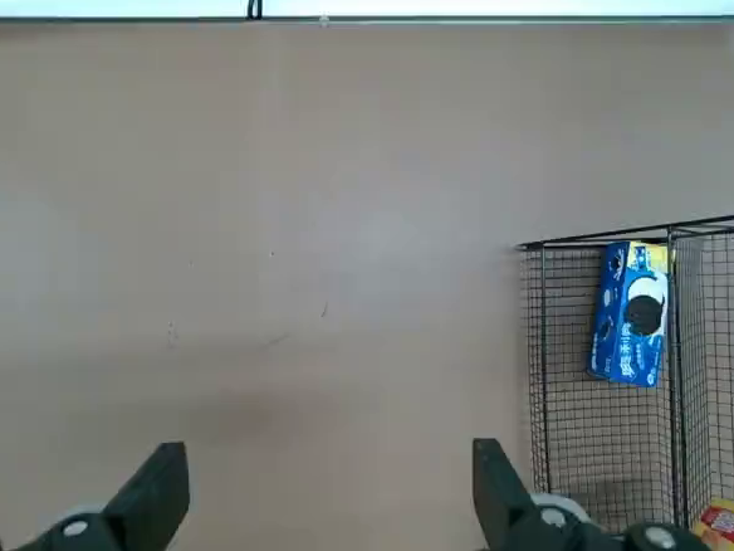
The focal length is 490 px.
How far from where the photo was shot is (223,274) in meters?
0.612

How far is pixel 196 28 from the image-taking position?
61.2cm

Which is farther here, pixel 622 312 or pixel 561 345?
pixel 561 345

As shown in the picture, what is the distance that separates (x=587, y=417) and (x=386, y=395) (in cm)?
27.4

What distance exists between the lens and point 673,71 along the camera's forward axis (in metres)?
0.674

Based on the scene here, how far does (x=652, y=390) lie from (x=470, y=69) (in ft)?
1.635

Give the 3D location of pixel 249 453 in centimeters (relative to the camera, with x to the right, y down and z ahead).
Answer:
(-14.9, 22.5, 61.3)

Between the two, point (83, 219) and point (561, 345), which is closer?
point (83, 219)

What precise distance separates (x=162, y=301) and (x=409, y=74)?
43.0 cm

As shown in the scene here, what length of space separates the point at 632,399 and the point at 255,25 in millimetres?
703

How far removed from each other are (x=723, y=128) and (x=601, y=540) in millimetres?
780

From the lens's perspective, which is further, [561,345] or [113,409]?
[561,345]

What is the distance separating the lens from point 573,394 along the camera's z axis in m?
0.652

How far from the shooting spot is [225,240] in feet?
2.010

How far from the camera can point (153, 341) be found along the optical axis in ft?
1.978

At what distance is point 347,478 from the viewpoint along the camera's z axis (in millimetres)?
625

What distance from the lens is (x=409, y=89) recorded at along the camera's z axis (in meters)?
0.637

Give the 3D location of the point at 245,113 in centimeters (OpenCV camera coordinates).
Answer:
(-15.5, -20.6, 61.7)

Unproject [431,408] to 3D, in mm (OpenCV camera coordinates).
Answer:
(84, 173, 636)

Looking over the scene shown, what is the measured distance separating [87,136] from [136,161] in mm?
67

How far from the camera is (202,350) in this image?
609 millimetres
